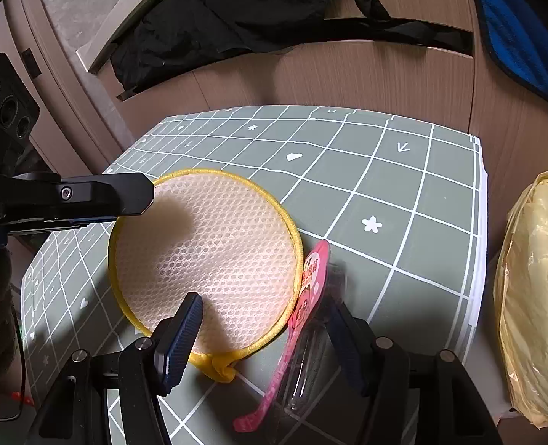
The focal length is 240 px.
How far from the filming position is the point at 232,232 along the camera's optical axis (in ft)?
0.413

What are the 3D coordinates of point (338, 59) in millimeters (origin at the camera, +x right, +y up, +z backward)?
(80, 196, -225)

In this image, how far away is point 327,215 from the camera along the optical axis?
6.49 inches

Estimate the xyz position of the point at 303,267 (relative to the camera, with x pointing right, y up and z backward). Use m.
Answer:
(0.015, -0.023, -0.122)

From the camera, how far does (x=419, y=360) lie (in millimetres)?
61

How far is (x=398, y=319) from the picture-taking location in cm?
10.5

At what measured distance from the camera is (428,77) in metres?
0.175

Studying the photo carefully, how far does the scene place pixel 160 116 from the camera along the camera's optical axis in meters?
0.530

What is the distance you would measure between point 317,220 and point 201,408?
144 mm

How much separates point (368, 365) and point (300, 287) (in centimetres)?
6.0

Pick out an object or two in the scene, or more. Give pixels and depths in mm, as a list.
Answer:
- green grid tablecloth [377,176]: 177 mm
- pink snack wrapper [303,309]: 105 mm

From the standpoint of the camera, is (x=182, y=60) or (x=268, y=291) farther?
(x=182, y=60)

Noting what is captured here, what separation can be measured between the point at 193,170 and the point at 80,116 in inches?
31.87

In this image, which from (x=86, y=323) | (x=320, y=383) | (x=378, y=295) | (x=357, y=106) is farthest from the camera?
(x=357, y=106)

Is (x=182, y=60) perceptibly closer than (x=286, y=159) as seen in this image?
No

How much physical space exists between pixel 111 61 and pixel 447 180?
2.528 feet

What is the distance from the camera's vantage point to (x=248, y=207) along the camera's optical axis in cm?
13.0

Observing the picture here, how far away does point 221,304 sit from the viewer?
4.51 inches
